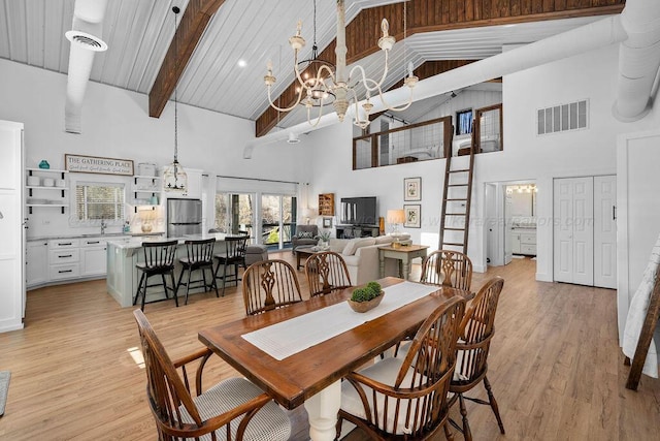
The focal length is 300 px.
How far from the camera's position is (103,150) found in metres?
6.12

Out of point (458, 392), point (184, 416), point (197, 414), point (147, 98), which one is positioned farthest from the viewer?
point (147, 98)

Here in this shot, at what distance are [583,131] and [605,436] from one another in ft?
16.8

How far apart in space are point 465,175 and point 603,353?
4.62 m

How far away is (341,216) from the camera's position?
372 inches

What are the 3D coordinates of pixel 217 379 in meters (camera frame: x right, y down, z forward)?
(-0.90, 1.27, 2.37)

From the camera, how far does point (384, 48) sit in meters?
2.15

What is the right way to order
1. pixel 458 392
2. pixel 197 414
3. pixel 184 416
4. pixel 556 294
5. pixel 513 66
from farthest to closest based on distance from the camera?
pixel 556 294
pixel 513 66
pixel 458 392
pixel 184 416
pixel 197 414

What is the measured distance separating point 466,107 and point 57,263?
10495 millimetres

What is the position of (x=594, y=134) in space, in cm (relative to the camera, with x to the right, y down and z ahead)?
(445, -144, 502)

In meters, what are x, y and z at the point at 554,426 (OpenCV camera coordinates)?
(1.40, 1.28, 1.86)

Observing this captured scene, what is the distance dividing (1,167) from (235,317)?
2.93 m

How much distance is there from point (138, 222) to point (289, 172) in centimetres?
538

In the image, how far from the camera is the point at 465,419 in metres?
1.56

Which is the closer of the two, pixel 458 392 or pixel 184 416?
pixel 184 416

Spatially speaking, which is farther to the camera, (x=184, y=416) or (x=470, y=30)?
(x=470, y=30)

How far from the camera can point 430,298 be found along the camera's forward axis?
208cm

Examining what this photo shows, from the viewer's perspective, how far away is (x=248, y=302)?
1960mm

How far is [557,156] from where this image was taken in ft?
17.7

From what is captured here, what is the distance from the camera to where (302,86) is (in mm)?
2471

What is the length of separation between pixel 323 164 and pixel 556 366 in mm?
8379

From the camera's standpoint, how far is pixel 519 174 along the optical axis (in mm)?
5844

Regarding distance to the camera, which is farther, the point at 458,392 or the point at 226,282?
the point at 226,282
